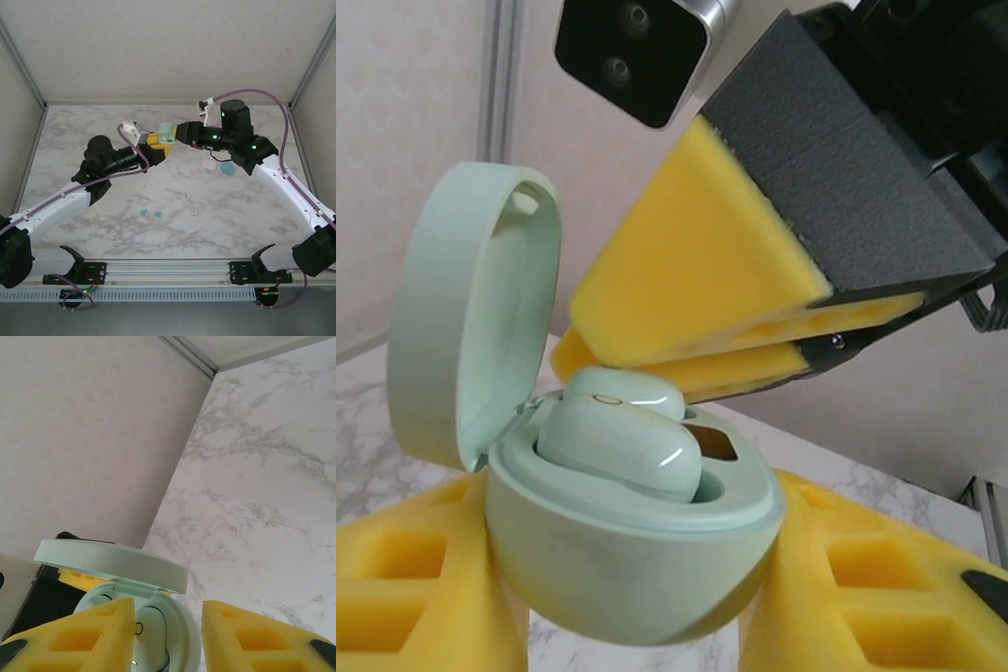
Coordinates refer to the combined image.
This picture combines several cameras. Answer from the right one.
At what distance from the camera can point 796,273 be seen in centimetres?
8.4

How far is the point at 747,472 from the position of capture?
0.08m

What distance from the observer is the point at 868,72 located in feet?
0.39

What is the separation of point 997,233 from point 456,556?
0.11 m

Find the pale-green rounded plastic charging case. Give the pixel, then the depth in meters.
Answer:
[631, 556], 0.065 meters

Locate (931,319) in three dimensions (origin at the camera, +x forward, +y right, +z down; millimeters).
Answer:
(667, 297, -18)

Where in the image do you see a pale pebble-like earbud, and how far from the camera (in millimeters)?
[619,436], 74 millimeters

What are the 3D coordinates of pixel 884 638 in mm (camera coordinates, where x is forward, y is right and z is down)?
(63, 23, 33)

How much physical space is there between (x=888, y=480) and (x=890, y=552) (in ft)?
2.12

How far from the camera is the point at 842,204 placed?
0.09 metres

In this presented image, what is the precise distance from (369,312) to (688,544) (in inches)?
28.67

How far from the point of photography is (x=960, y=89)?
110 mm

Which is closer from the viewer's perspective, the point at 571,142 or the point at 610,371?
the point at 610,371

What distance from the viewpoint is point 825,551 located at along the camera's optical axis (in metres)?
0.07

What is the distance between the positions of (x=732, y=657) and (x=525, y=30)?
0.73m

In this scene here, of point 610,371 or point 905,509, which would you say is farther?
point 905,509

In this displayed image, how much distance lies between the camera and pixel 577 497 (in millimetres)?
67

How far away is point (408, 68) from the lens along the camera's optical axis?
1.959 feet

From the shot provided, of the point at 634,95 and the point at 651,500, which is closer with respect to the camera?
the point at 651,500
